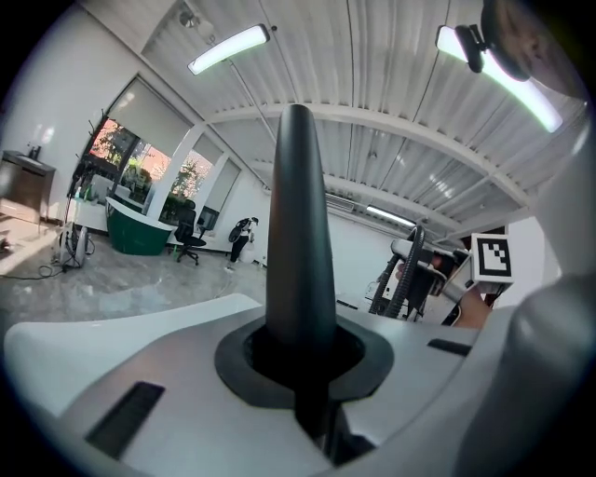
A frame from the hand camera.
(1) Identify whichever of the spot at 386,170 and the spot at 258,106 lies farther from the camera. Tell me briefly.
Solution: Farther: the spot at 386,170
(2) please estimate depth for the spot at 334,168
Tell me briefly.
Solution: About 9.0 ft.
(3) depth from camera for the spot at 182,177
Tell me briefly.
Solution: 8.0 ft from the camera.
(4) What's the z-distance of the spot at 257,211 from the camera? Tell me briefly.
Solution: 16.9 ft.
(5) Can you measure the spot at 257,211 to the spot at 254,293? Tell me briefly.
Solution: approx 10.9 ft
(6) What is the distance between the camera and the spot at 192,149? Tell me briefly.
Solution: Around 7.7 ft.
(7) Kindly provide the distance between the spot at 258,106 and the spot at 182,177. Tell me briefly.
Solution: approx 7.3 ft
